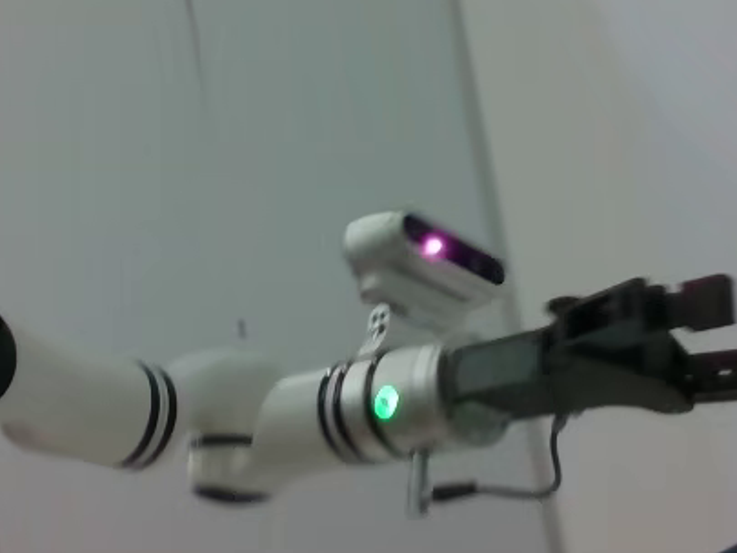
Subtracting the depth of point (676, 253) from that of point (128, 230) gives 1.6 feet.
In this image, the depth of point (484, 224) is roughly 5.0 feet.
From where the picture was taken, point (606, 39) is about 3.6 feet away.
